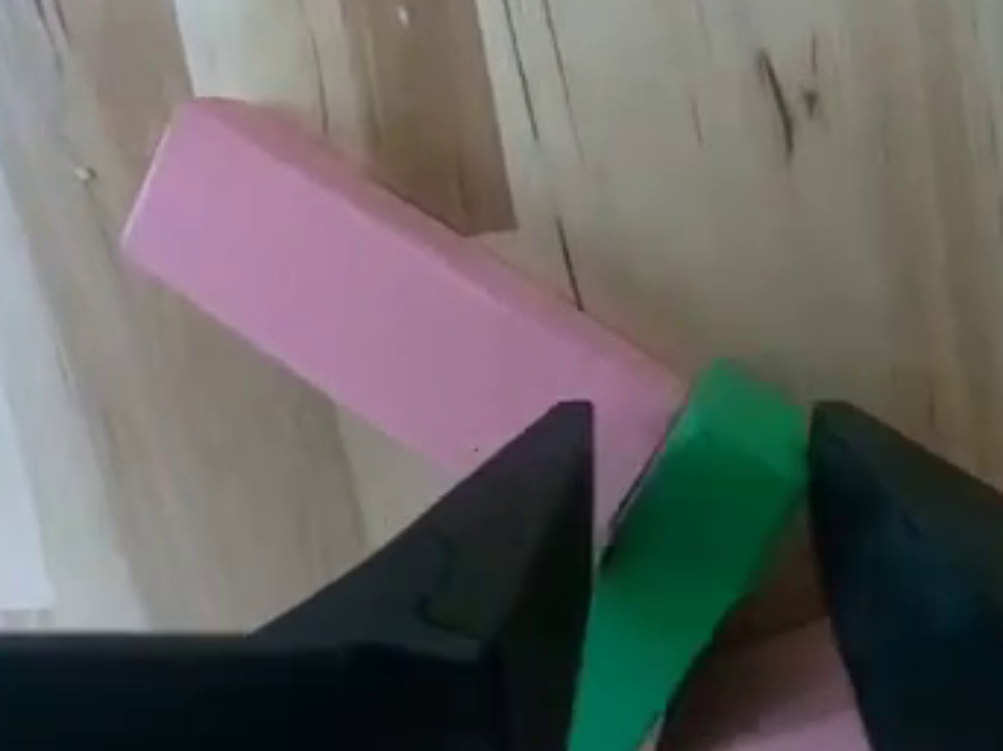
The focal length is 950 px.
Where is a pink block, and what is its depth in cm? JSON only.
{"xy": [309, 259], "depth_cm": 11.9}
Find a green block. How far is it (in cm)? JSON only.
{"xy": [725, 482], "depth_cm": 9.9}
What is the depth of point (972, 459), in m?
0.122
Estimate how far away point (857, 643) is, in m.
0.091
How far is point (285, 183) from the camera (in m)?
0.120
